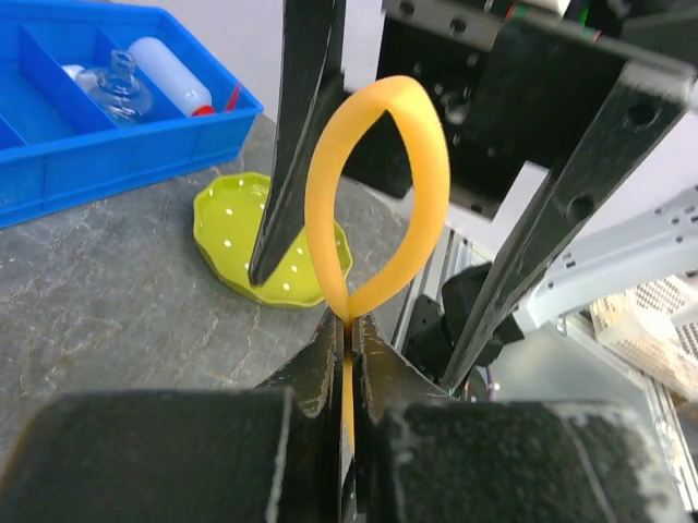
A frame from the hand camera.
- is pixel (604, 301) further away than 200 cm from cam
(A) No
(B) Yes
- A
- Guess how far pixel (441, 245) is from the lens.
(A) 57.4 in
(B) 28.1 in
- B
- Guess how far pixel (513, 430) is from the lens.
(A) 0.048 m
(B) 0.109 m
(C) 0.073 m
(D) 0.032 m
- D
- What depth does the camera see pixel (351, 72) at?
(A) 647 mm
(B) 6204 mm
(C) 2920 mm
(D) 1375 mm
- A
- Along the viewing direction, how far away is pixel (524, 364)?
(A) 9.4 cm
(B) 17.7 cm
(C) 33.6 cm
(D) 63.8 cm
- D
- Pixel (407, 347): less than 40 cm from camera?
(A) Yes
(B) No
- B
